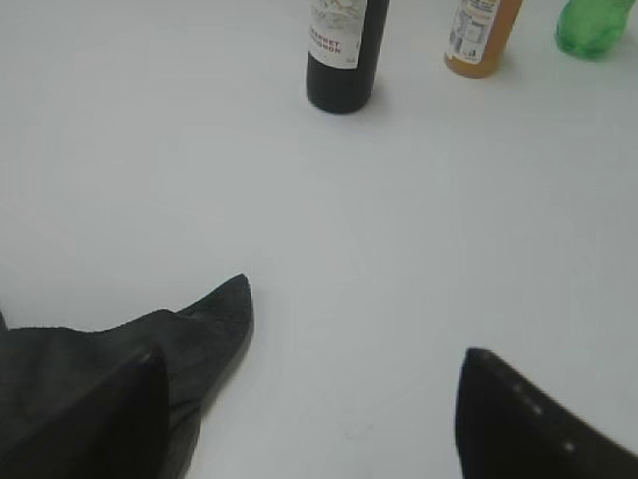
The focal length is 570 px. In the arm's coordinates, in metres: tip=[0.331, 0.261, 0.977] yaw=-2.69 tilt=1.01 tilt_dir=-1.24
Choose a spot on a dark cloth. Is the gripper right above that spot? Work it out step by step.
Dark cloth: pixel (66, 373)
Where the gripper would land: below the image
Offset right in the image ≈ -0.089 m
Offset up in the image ≈ 0.075 m
Image right, in the arm's axes = (cos(yaw), sin(yaw)) = (cos(-2.69), sin(-2.69)) = (-0.900, -0.436)
Image up, in the arm's axes = (-sin(yaw), cos(yaw)) = (0.436, -0.900)
Move = offset right × image right + offset up × image up = -0.089 × (-0.900, -0.436) + 0.075 × (0.436, -0.900) = (0.113, -0.029) m
New position = tip + move = (0.331, 0.261) + (0.113, -0.029) = (0.444, 0.232) m
Length of the move = √(0.113² + (-0.029)²) = 0.117 m
Lined up (within 0.02 m)? 0.117 ≥ 0.02, so no
